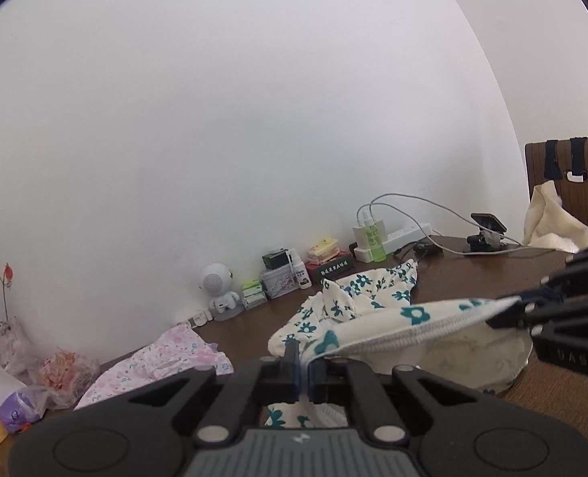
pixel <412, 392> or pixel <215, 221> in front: pixel <412, 392>
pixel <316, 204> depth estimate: 790 mm
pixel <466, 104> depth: 898 mm
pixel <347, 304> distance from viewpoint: 435 mm
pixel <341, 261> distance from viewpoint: 710 mm
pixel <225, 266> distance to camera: 701 mm
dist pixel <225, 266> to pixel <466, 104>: 1000 mm
